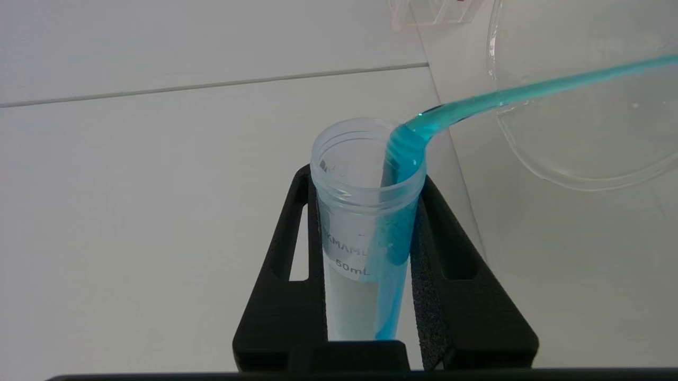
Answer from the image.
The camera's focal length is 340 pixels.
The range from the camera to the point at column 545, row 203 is 27.0 cm.
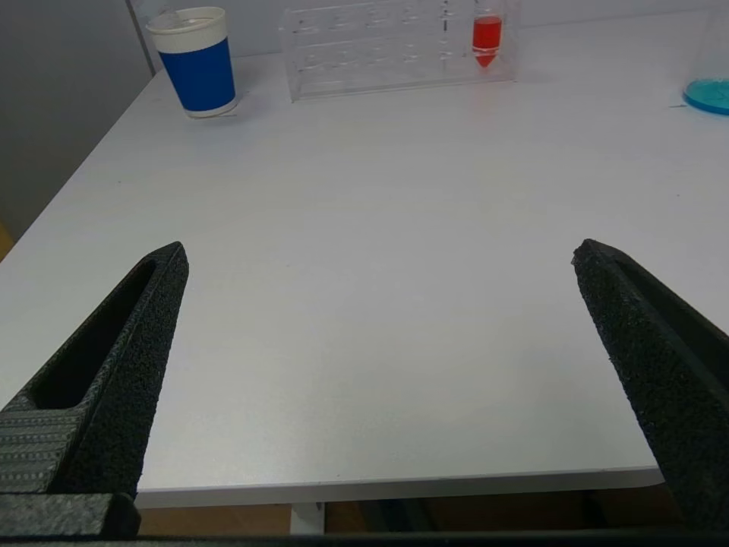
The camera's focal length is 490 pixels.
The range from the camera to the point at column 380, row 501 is 22.7 cm.
